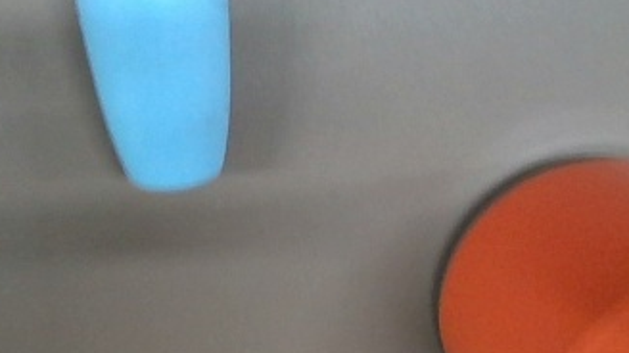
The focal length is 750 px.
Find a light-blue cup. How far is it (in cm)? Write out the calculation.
Pixel: (177, 60)
Opposite edges: (96, 88), (229, 75)
Size in the image = sqrt((229 - 96)**2 + (88 - 75)**2) = 134 px
Physical size ~ 6.9 cm
Distance = focal length * physical size / size in the image = 750 * 6.9 / 134 = 38.6 cm
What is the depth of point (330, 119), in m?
0.432
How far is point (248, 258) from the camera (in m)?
0.462
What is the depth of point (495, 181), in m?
0.445
